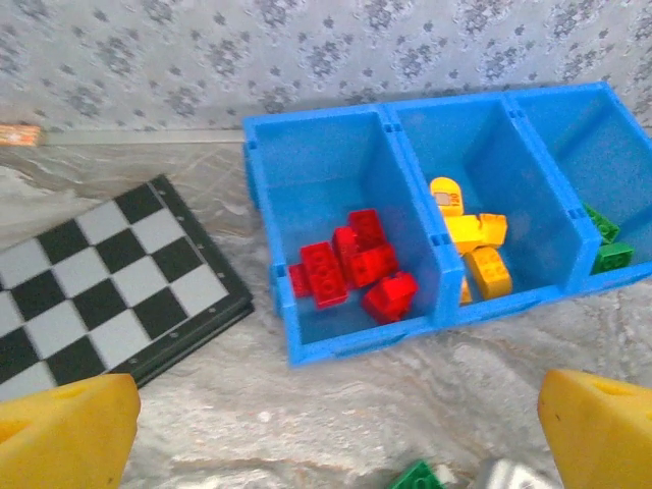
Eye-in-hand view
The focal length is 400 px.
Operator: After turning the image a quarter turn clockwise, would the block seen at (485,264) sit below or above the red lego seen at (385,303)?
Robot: Below.
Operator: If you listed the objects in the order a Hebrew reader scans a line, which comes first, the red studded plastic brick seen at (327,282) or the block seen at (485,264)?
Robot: The block.
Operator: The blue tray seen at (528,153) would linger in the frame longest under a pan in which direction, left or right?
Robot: Right.
